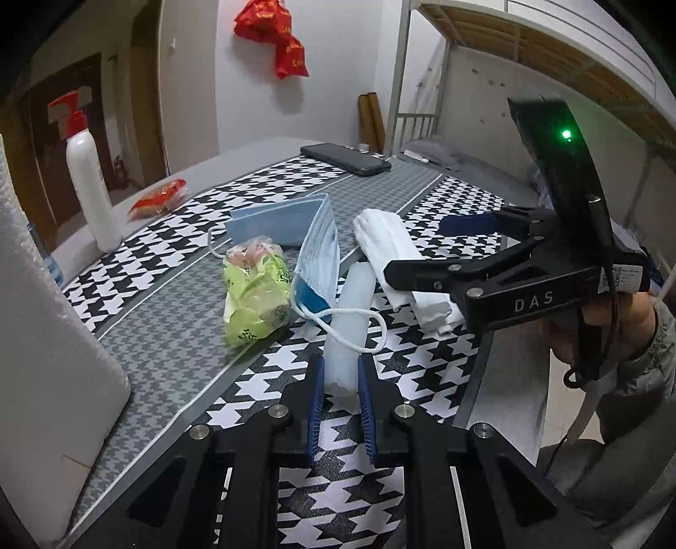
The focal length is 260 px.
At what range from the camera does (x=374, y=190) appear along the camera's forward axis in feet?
1.077

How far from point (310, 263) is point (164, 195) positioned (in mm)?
254

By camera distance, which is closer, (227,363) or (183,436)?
(183,436)

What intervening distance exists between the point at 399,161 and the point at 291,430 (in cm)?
49.1

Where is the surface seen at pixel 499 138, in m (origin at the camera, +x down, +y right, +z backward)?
(-1.252, 1.282, -1.528)

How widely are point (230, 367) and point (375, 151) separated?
95.53 inches

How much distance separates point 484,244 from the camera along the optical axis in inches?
10.25

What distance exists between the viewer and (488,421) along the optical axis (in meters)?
0.124

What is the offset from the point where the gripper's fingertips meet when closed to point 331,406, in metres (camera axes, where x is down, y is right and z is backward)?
(0.026, -0.005, 0.000)

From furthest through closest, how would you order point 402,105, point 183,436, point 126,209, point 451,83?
point 402,105
point 451,83
point 126,209
point 183,436

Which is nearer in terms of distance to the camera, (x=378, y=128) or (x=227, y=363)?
(x=227, y=363)

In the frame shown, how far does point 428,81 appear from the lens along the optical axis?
5.100ft

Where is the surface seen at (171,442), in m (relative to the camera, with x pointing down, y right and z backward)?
(0.081, -0.092, -0.103)

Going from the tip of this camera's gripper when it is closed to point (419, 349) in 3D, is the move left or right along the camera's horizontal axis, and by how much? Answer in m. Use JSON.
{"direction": "right", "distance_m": 0.051}

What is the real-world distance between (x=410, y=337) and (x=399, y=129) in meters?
1.538

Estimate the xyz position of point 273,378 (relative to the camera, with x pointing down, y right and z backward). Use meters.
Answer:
(0.048, -0.038, -0.140)

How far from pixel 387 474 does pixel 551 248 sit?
0.469ft

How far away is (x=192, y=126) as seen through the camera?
1.102m

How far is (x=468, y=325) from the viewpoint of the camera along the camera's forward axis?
100 millimetres

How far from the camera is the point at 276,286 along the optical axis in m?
0.146

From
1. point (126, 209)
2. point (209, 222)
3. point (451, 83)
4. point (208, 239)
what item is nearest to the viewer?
point (208, 239)

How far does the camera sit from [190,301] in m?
0.173

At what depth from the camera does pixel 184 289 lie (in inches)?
7.12

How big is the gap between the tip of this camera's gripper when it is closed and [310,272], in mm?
54

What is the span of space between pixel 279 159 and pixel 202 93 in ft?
3.697

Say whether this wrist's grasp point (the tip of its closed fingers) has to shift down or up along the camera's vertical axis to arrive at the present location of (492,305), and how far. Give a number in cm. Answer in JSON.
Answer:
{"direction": "up", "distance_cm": 3.0}

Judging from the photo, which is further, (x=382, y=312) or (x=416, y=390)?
(x=382, y=312)
